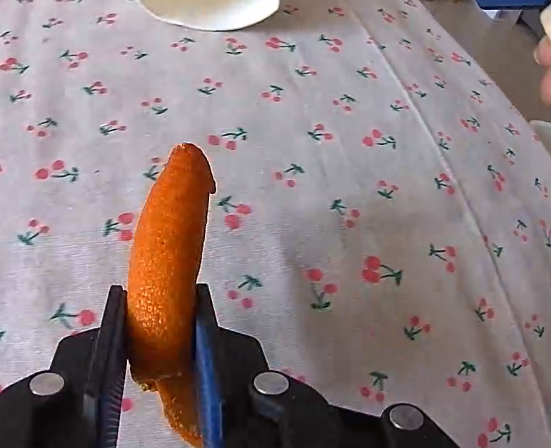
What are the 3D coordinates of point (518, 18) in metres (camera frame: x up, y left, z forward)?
(0.627, -0.853, 1.183)

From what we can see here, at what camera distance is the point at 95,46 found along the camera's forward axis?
0.719 feet

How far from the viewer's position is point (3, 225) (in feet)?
0.496

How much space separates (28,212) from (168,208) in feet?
0.279

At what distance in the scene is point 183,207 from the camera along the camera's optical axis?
11.2 centimetres

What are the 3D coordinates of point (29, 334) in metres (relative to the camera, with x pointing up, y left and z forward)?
(-0.040, 0.083, 0.133)

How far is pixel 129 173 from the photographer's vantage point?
0.179m

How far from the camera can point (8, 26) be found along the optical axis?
0.216 meters

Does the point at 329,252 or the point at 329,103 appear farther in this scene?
the point at 329,103

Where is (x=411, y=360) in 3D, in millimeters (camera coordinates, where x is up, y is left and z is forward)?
(-53, -55, 161)

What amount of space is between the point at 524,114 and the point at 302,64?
86.9 cm

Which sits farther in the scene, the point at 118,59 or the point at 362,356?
the point at 118,59

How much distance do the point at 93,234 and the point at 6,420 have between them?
0.111m

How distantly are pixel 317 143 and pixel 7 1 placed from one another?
0.227 meters

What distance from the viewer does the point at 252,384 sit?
0.258 feet

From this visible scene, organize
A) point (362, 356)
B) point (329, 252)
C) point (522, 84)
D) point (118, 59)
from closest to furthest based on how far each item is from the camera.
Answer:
point (362, 356) → point (329, 252) → point (118, 59) → point (522, 84)

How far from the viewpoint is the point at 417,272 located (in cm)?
18.3

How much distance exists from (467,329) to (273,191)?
10.5cm

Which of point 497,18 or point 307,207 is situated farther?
point 497,18

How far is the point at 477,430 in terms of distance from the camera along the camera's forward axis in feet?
0.491

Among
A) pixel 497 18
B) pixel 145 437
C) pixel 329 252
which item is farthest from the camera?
pixel 497 18

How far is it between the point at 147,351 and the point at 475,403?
136mm

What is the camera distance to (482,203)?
0.712 feet
